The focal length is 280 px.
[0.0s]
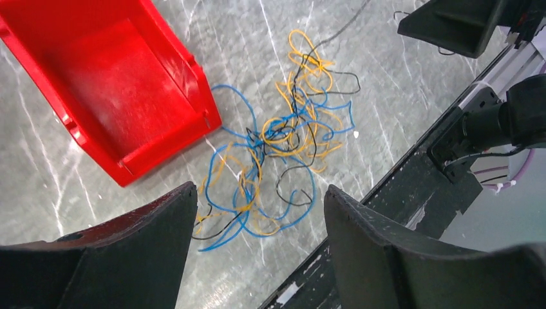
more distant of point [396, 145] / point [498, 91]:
point [498, 91]
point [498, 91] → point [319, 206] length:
42.7 centimeters
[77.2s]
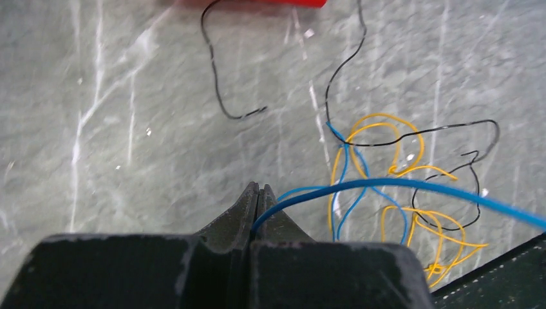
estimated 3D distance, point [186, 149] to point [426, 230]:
22.9 centimeters
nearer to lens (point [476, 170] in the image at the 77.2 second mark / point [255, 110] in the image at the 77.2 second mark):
point [255, 110] in the image at the 77.2 second mark
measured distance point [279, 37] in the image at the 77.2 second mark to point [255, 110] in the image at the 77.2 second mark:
6.0 centimeters
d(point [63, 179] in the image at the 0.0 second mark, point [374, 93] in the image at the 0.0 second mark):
40.9 centimeters
